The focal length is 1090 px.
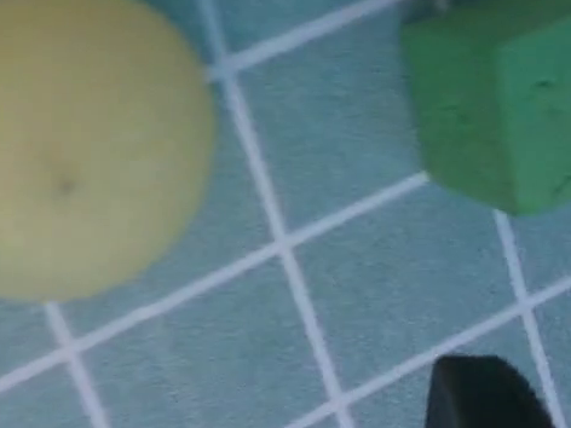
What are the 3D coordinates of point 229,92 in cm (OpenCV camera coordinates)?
(-1.1, -2.5, 22.2)

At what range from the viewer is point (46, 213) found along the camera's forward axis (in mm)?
184

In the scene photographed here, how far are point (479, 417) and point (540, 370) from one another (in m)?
0.171

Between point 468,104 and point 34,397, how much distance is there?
0.105m

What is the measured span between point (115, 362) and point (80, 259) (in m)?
0.041

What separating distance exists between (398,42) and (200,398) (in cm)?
8.7

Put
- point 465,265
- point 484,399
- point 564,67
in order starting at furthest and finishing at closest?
point 465,265, point 564,67, point 484,399

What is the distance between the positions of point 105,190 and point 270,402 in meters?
0.075

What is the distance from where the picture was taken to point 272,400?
0.240m

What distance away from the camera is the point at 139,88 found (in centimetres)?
19.0

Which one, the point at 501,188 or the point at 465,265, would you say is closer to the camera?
the point at 501,188

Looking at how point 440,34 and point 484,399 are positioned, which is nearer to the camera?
point 484,399

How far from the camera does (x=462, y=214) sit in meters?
0.250

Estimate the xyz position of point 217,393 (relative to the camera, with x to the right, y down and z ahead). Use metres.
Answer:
(-0.015, 0.038, 0.234)

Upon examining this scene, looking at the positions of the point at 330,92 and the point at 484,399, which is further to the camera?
the point at 330,92

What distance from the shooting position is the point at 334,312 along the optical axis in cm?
24.2

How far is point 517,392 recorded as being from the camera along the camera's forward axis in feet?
0.357

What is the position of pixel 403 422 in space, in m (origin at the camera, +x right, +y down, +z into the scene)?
(0.026, 0.047, 0.254)

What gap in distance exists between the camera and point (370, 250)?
0.243m

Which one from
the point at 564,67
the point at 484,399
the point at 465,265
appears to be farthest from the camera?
the point at 465,265

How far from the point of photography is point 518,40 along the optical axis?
0.692 ft

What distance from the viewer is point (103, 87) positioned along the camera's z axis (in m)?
0.186

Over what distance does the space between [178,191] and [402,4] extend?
7.2 cm
